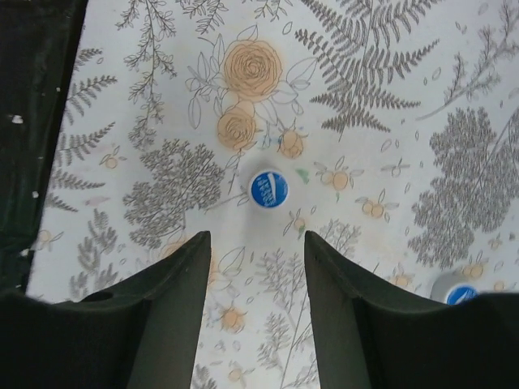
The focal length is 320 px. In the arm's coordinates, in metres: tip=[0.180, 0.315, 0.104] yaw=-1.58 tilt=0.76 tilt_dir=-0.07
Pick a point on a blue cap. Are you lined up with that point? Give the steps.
Blue cap: pixel (269, 185)
Where the gripper would land if it went straight down: (252, 211)
Error right in the image ≈ 0.012 m
Error up in the image ≈ 0.020 m
Image right, in the arm's axes = (cos(yaw), sin(yaw)) = (cos(-1.58), sin(-1.58)) = (-0.009, -1.000)
Image up, in the arm's axes = (-sin(yaw), cos(yaw)) = (1.000, -0.009)
Move = error right × image right + error up × image up = 0.012 × (-0.009, -1.000) + 0.020 × (1.000, -0.009) = (0.020, -0.012) m
New position = tip + move = (0.180, 0.315) + (0.020, -0.012) = (0.200, 0.303) m
Distance to move = √(0.020² + (-0.012)²) = 0.023 m
Lined up (within 0.02 m)? 0.023 ≥ 0.02, so no
